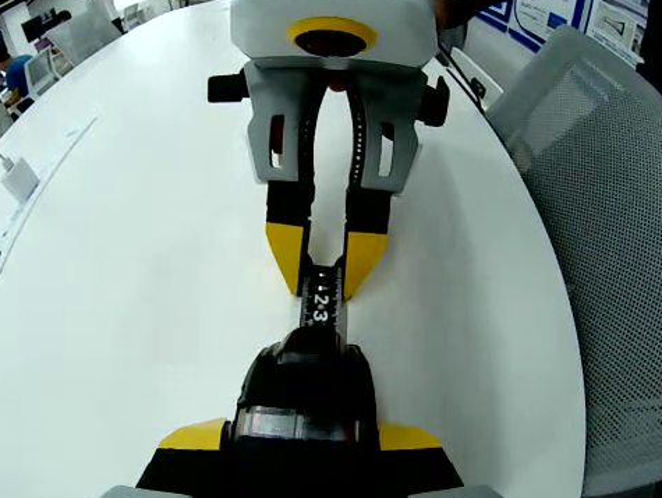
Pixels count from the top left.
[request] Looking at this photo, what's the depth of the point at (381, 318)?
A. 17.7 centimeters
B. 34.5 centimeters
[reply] A
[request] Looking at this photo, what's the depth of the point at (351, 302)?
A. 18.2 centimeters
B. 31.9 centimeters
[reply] A
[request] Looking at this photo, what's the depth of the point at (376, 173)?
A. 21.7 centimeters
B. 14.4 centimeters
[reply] B
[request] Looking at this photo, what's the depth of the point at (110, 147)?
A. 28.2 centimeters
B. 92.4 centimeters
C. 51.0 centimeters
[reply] A
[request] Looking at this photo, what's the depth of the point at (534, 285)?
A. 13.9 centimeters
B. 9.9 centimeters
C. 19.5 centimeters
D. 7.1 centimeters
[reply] C
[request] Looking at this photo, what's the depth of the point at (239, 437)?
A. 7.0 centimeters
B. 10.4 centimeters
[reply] A
